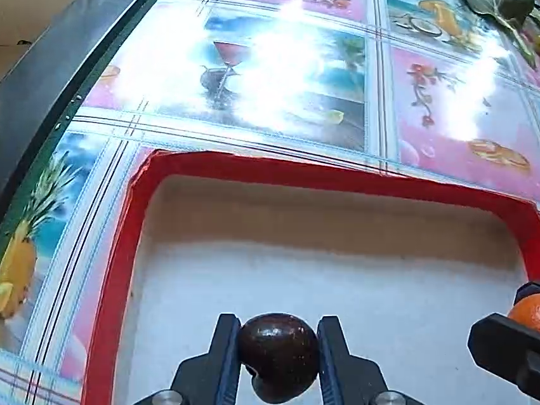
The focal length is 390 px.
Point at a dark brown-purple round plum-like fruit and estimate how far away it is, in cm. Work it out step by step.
Location: (278, 357)
Opposite edges: (248, 370), (316, 338)
Apparent span = √((316 - 248)² + (370 - 338)²) = 75 px
Real span ≈ 2.2 cm
Depth = focal length × real span / apparent span = 390 × 2.2 / 75 = 11.4 cm
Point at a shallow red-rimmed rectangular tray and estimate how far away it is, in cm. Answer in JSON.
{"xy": [347, 178], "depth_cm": 17.1}
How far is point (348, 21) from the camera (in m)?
0.283
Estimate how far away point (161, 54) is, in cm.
23.8
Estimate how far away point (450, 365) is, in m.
0.158
